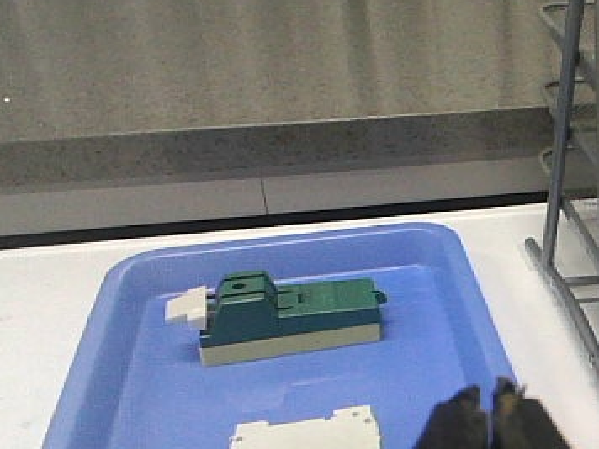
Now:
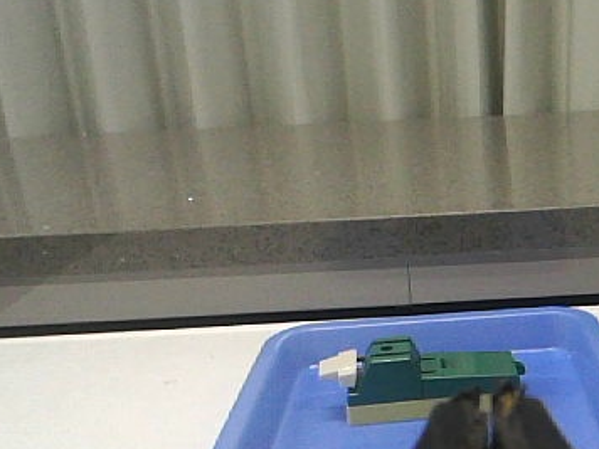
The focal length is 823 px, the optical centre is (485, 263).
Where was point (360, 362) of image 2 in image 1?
[211, 300]
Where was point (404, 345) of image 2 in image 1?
[258, 281]
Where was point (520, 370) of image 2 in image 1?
[380, 300]
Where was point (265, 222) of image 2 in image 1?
[94, 134]
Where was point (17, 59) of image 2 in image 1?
out of view
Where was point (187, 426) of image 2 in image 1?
[26, 373]
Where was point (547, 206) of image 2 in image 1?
[407, 110]
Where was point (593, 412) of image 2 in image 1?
[453, 340]
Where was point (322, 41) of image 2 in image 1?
out of view
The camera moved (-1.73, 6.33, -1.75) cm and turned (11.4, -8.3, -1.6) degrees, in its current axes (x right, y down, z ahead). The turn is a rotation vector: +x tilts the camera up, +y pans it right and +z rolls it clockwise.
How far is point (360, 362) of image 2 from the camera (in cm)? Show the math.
Match in image 1: (211, 300)
Lens distortion: small
With the camera's turn undone = (211, 300) rotated by (-11.4, 8.3, 1.6) degrees = (330, 457)
Disparity in y = 457 - 362 = 95 px
Pixels from centre = 457 - 263 = 194 px
Depth = (focal length * move down - pixels from centre * move ahead) / disparity = (823 * 6.33 - 194 * (-1.75)) / 95 = (5209.59 - (-339.5)) / 95 = 5549.09 / 95 = 58.4 cm
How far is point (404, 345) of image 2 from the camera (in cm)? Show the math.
Match in image 1: (258, 281)
Lens distortion: small
With the camera's turn undone = (258, 281) rotated by (-11.4, 8.3, 1.6) degrees = (376, 440)
Disparity in y = 440 - 345 = 95 px
Pixels from centre = 440 - 263 = 177 px
Depth = (focal length * move down - pixels from centre * move ahead) / disparity = (823 * 6.33 - 177 * (-1.75)) / 95 = (5209.59 - (-309.75)) / 95 = 5519.34 / 95 = 58.1 cm
